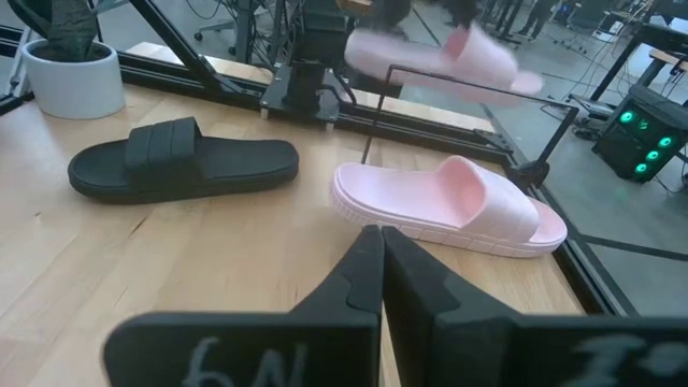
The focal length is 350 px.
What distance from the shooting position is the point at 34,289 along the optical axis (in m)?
0.274

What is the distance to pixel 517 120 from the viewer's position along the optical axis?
3.061m

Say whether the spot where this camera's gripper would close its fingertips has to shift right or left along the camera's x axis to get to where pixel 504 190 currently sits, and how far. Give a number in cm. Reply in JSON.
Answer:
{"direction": "right", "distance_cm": 14.7}

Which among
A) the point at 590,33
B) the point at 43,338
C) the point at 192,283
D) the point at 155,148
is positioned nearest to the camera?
the point at 43,338

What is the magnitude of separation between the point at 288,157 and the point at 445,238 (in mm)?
208

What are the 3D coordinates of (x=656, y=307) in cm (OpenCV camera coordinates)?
(144.7, 53.3, 160.6)

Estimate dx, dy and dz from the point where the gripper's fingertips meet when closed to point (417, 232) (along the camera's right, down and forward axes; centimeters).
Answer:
(6.3, 2.1, 23.5)

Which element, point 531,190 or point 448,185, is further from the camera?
point 531,190

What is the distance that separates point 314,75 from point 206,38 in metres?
2.738

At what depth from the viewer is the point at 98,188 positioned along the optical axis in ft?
1.112

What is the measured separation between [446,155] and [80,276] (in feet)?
1.693

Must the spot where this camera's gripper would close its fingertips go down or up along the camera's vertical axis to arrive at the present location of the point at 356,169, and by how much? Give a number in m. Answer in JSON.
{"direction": "up", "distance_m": 0.042}

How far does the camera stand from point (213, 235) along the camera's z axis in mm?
355

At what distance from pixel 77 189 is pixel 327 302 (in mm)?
376

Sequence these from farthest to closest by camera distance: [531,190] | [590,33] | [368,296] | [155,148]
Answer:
[590,33], [531,190], [155,148], [368,296]

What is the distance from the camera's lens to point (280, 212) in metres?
0.402

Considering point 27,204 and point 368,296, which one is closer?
point 368,296

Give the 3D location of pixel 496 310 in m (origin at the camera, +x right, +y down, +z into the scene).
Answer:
(0.027, 0.020, 0.061)

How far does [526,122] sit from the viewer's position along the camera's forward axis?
3.079 meters

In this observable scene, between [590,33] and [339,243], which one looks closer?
[339,243]

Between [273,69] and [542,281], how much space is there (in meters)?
0.583

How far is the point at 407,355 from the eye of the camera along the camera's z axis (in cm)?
7.6

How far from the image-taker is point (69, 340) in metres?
0.252

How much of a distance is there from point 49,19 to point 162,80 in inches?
6.88

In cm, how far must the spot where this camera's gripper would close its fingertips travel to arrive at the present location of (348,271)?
3.4

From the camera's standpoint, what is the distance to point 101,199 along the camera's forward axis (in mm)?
347

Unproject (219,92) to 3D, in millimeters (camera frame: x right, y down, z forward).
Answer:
(-196, -160, 562)
